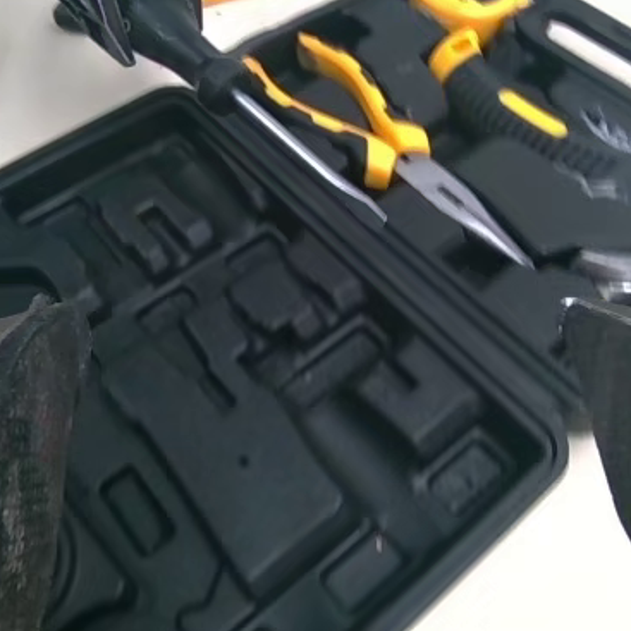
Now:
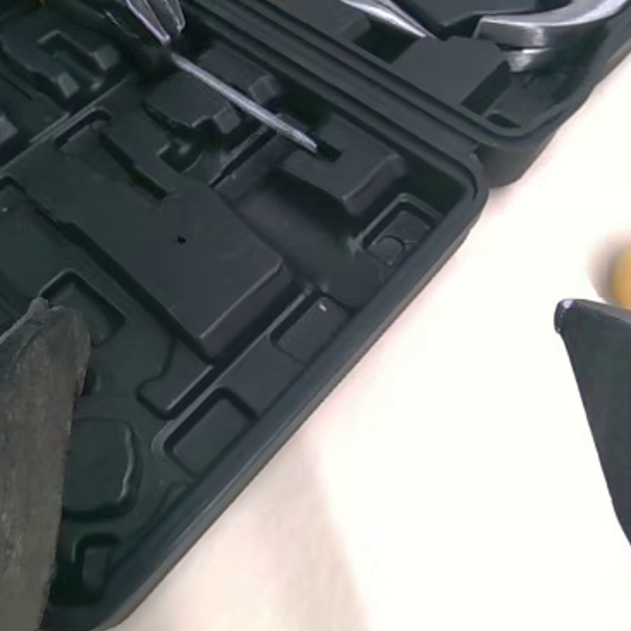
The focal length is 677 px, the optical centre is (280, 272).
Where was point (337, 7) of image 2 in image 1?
[434, 216]
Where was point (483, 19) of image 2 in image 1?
[583, 253]
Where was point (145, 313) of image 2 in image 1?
[196, 528]
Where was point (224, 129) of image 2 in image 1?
[303, 334]
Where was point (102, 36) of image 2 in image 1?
[197, 212]
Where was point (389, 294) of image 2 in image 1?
[448, 567]
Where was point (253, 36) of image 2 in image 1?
[345, 239]
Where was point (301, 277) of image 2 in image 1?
[359, 511]
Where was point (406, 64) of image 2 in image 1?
[495, 295]
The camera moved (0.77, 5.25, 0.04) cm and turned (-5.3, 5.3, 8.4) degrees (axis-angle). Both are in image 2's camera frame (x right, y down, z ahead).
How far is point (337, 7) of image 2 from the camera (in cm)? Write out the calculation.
Match in image 1: (434, 216)
Lens distortion: small
With the camera's turn undone = (434, 216) rotated by (5.3, -5.3, -8.4) degrees = (357, 136)
Parallax in y = 136 - 7 = 129 px
Pixels from centre = 136 - 272 = -136 px
Depth = (focal length * move down - pixels from centre * move ahead) / parallax = (677 * 5.25 - (-136) * 0.04) / 129 = (3554.25 - (-5.44)) / 129 = 3559.69 / 129 = 27.6 cm
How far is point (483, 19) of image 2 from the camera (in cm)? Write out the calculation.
Match in image 1: (583, 253)
Lens distortion: small
With the camera's turn undone = (583, 253) rotated by (5.3, -5.3, -8.4) degrees = (503, 153)
Parallax in y = 153 - 19 = 134 px
Pixels from centre = 153 - 272 = -119 px
Depth = (focal length * move down - pixels from centre * move ahead) / parallax = (677 * 5.25 - (-119) * 0.04) / 134 = (3554.25 - (-4.76)) / 134 = 3559.01 / 134 = 26.6 cm
